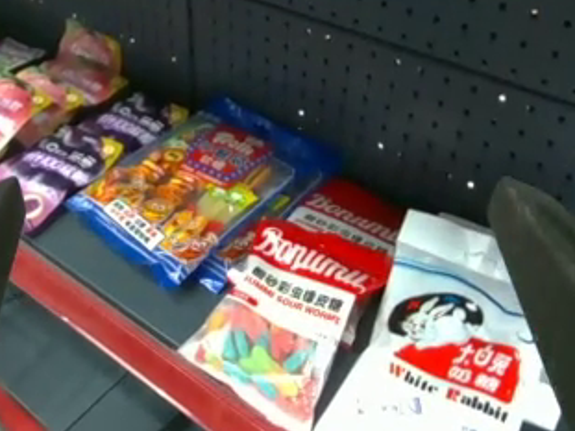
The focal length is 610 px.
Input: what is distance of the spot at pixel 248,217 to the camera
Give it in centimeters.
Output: 60.5
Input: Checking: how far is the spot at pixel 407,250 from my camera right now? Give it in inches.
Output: 21.7
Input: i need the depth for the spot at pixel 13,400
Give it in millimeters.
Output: 897
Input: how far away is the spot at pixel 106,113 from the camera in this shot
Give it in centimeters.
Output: 74.0
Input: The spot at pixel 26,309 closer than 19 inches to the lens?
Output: No
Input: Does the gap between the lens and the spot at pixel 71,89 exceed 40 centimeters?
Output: Yes
